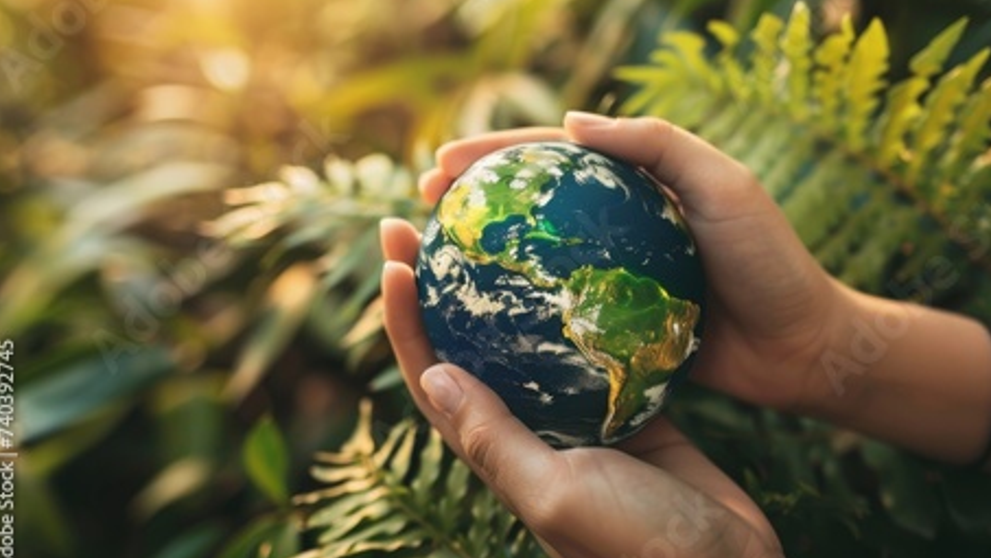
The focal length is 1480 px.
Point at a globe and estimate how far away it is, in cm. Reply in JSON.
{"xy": [563, 289], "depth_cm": 46.2}
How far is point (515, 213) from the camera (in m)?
0.466
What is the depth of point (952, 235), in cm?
54.8
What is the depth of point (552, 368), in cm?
46.5
